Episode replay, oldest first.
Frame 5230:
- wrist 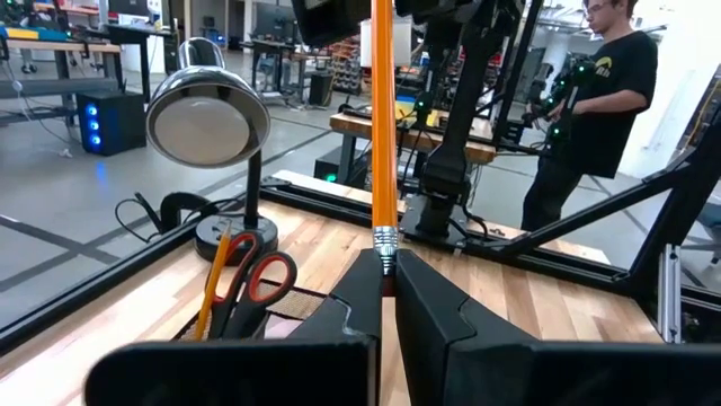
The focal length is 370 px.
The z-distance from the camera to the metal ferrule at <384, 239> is 0.1m.
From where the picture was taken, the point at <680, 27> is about 4.1m away.
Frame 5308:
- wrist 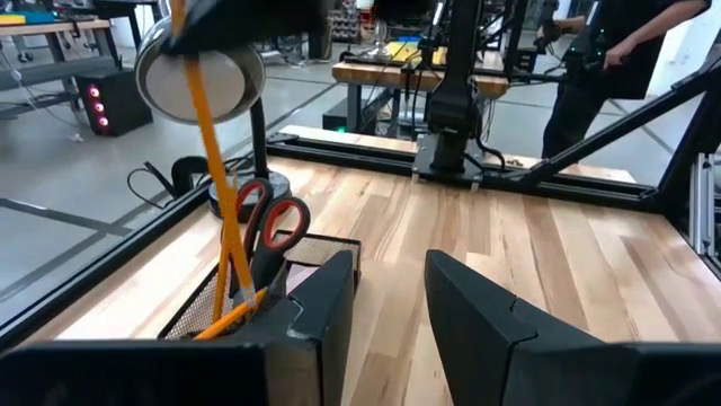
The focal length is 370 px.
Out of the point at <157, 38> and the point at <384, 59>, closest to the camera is the point at <157, 38>.
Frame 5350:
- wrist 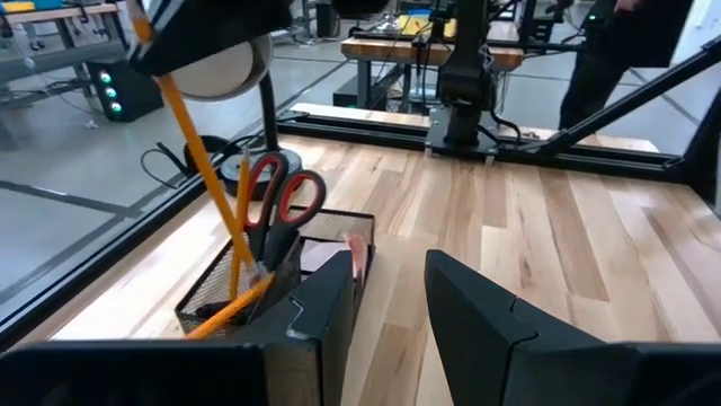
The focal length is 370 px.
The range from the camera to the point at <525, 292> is 0.4m.
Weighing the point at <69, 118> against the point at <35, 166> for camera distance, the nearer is the point at <35, 166>.
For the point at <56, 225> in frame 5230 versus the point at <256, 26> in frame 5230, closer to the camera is the point at <56, 225> in frame 5230.
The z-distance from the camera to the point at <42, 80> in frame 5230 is 3.0m.
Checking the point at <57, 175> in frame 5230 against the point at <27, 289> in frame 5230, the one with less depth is the point at <27, 289> in frame 5230.
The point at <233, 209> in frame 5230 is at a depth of 0.6m.
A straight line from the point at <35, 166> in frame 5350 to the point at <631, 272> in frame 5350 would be 3.4m long.
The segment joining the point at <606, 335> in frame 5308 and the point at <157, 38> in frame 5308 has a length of 0.5m.
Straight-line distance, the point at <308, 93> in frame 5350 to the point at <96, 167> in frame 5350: 1.9m.
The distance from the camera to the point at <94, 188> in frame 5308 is 2.4m.
